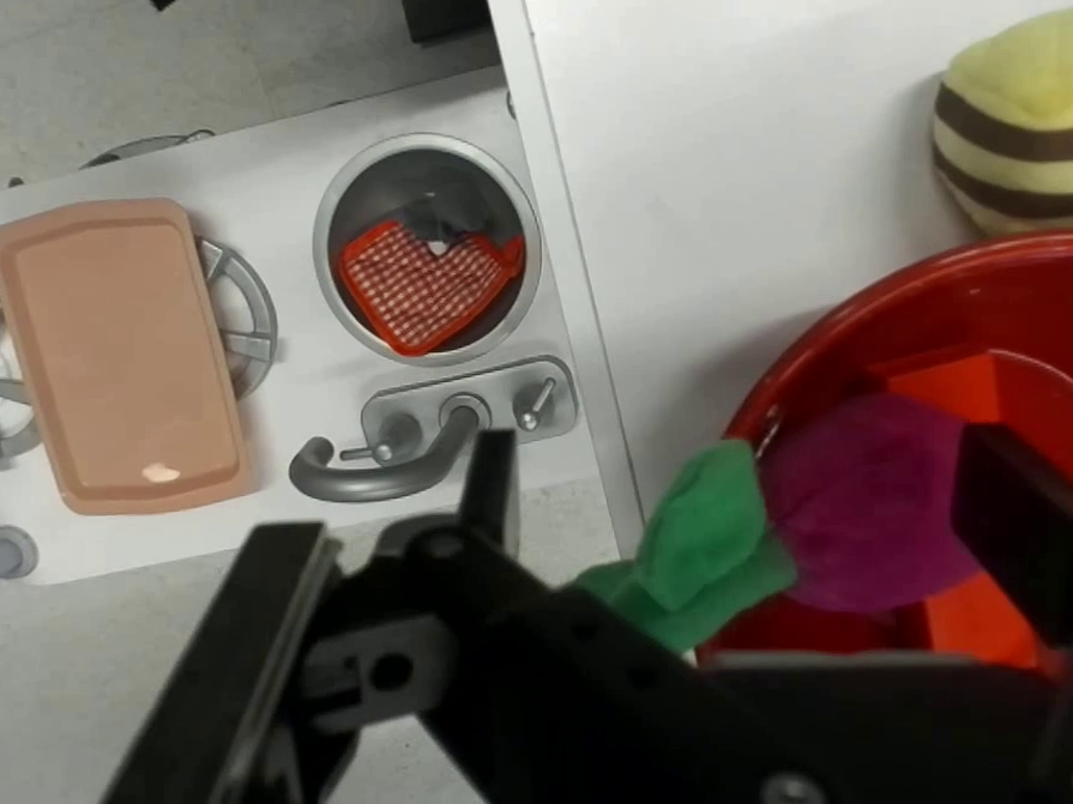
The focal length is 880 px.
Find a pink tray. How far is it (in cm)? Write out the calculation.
Position in the image: (118, 360)
Edges: (80, 203), (164, 512)
Size in the image = sqrt((164 - 80)^2 + (512 - 203)^2) = 320 px
Actual size: about 22.6 cm
Distance from the camera = focal length * actual size / size in the image = 880 * 22.6 / 320 = 62.1 cm
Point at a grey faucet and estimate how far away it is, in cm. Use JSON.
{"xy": [384, 470], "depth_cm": 50.2}
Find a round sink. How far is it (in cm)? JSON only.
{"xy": [330, 252], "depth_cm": 62.4}
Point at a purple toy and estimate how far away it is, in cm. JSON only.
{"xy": [855, 505], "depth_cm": 18.2}
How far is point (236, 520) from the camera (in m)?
0.669
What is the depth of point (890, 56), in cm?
22.1
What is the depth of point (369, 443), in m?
0.625
